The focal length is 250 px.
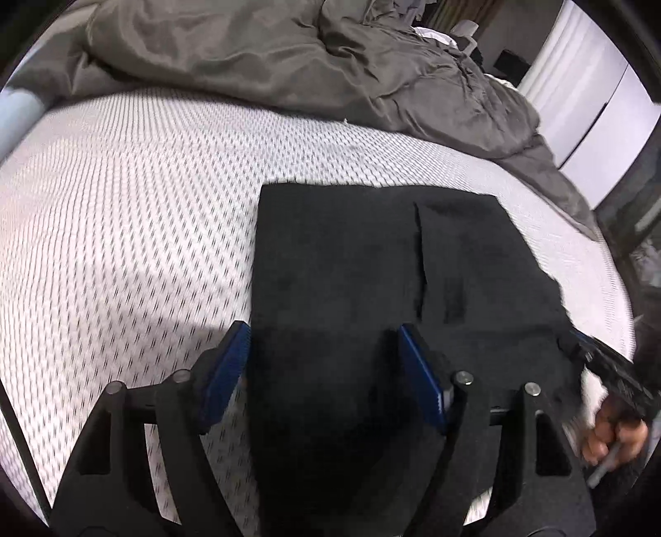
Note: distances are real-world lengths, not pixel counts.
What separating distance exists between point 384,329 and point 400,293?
0.082ft

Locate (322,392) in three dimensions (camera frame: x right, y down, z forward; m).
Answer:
(0.000, 0.060, 0.109)

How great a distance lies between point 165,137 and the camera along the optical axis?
0.205 m

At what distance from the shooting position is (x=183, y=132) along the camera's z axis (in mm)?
217

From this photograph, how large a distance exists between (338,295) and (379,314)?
0.082 feet

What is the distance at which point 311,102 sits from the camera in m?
0.269

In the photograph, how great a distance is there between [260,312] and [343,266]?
0.177 ft

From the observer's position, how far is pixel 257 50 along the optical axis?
0.232 metres

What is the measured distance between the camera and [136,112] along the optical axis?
227 millimetres

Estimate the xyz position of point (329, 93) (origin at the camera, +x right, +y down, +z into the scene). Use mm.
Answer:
(8, -212, 265)

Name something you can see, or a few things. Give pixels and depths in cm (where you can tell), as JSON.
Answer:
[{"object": "white mattress", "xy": [123, 215]}, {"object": "black pants", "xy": [372, 256], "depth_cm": 15.4}, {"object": "grey duvet", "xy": [269, 54], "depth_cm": 23.6}]

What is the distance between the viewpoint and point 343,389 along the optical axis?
0.110 meters

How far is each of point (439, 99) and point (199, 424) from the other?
526 mm

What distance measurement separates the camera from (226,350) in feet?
0.288

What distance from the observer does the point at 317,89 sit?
0.261 metres

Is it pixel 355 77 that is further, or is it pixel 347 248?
pixel 355 77

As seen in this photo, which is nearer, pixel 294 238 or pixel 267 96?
pixel 294 238

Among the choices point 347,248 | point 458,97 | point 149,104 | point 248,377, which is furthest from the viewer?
point 458,97
